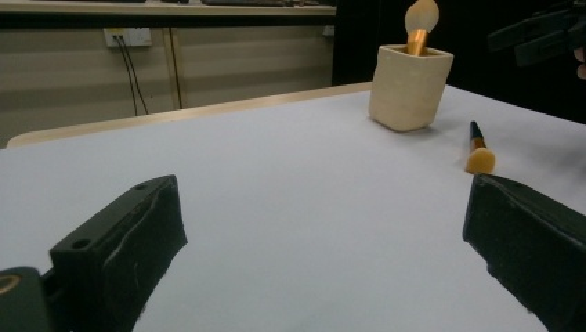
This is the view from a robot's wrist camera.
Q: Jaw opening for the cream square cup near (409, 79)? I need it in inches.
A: about 3.8 inches
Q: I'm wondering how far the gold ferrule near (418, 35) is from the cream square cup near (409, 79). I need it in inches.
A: about 2.6 inches
